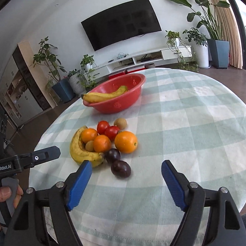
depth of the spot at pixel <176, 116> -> The camera sees the spot at pixel <176, 116> at a depth of 22.0 cm.
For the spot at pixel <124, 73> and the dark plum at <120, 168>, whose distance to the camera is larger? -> Of the spot at pixel <124, 73> and the dark plum at <120, 168>, the one sitting further away is the spot at pixel <124, 73>.
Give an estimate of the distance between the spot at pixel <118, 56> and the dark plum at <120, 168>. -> The Euclidean distance from the spot at pixel <118, 56> to the dark plum at <120, 168> measures 225.0 cm.
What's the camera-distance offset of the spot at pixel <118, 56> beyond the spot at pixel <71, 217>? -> The distance from the camera to the spot at pixel <118, 56> exceeds that to the spot at pixel <71, 217> by 184.2 cm.
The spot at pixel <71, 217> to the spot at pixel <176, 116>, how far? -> The spot at pixel <71, 217> and the spot at pixel <176, 116> are 27.0 cm apart.
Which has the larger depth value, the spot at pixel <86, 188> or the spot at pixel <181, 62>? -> When the spot at pixel <86, 188> and the spot at pixel <181, 62> are compared by camera distance, the farther is the spot at pixel <181, 62>.
